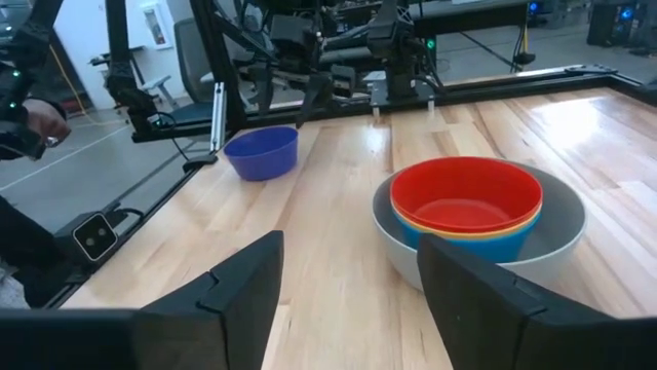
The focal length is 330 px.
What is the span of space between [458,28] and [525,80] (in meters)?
0.32

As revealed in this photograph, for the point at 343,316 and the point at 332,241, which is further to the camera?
the point at 332,241

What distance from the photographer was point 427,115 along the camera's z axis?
2.015ft

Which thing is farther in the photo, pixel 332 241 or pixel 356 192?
pixel 356 192

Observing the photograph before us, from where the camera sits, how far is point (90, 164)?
2.94 meters

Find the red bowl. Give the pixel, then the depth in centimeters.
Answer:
(467, 193), 32.3 centimeters

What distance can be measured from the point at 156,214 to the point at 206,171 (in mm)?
127

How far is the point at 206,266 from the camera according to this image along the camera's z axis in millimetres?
342

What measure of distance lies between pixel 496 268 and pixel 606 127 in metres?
0.52

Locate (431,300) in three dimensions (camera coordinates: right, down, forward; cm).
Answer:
(3.0, 3.2, 9.5)

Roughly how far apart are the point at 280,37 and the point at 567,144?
0.40 m

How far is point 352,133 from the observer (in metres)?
0.60

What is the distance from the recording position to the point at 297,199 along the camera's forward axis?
429 millimetres

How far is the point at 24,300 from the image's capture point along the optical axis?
0.62 m

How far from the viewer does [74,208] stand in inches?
87.02

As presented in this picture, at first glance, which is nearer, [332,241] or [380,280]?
[380,280]

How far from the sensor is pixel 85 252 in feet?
1.17

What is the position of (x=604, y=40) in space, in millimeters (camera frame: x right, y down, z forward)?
(2821, -1477, 3333)
